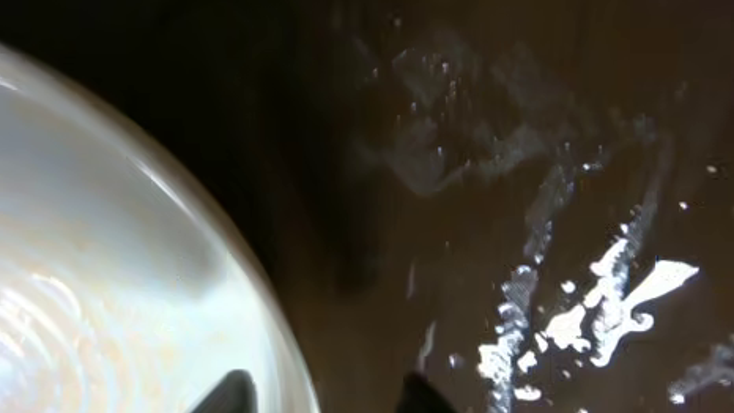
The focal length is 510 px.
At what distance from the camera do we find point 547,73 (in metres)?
0.095

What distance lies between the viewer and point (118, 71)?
9.5 cm

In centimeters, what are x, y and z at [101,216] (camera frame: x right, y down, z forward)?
(-5.6, 0.2, 10.3)

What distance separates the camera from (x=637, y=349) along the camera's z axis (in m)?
0.118

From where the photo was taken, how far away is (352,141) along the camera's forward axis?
0.100 metres

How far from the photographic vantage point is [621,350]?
0.389 ft

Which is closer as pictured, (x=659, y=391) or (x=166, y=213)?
(x=166, y=213)

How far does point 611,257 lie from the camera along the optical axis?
109mm

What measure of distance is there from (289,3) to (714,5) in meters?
0.071

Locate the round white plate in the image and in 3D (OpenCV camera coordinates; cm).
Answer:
(11, 290), at (-8.1, 1.9, 10.9)

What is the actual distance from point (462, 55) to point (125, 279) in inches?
3.31

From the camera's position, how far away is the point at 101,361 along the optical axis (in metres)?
0.117

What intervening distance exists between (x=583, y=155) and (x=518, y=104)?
1.6 centimetres

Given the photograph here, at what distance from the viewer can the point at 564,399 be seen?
12.5cm

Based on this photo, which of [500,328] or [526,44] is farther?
[500,328]

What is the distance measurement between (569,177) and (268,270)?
2.56 inches

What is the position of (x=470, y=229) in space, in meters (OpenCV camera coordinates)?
(0.021, 0.005, 0.108)
